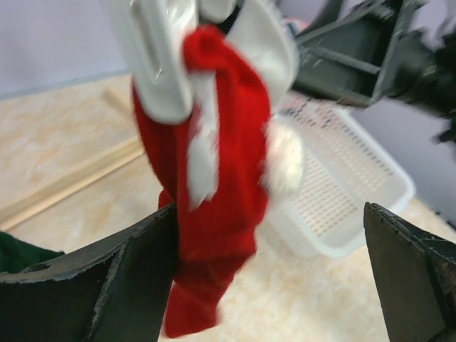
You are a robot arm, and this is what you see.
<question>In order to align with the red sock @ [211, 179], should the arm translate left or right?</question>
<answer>For the red sock @ [211, 179], it's left.</answer>
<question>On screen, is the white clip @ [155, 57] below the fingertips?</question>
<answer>No.</answer>
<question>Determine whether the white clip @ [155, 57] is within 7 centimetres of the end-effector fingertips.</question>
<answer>no</answer>
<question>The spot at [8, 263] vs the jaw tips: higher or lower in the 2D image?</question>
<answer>In the 2D image, the spot at [8, 263] appears lower than the jaw tips.</answer>
